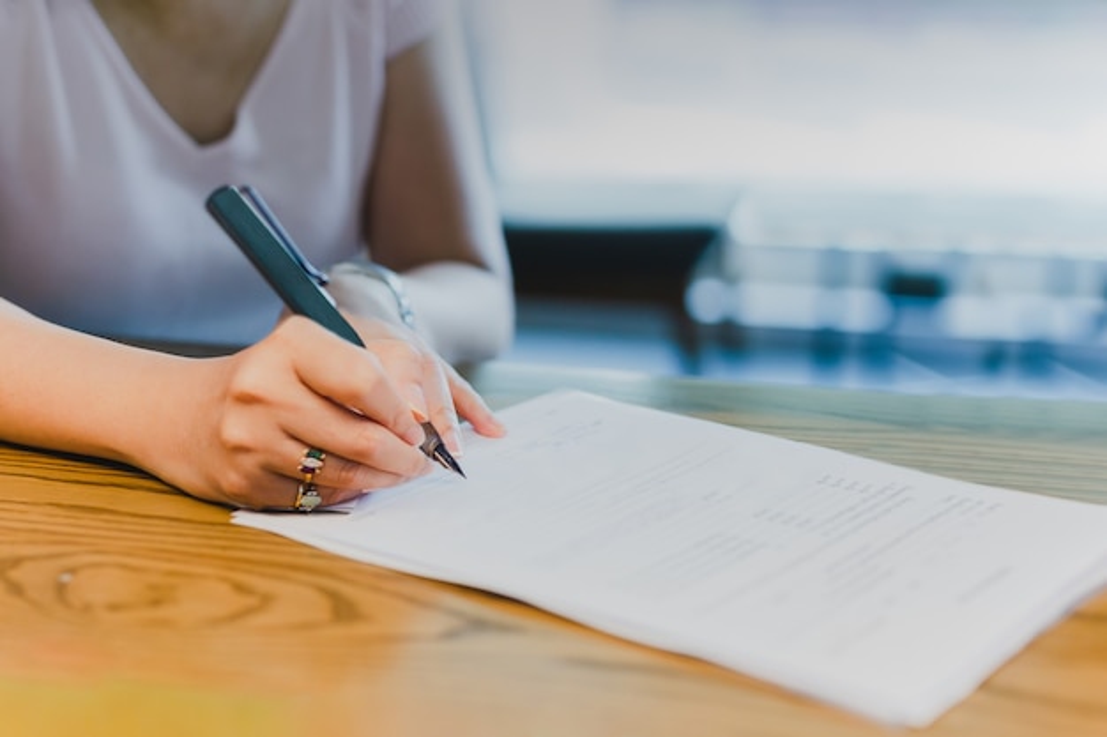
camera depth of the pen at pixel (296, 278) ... 75 cm.
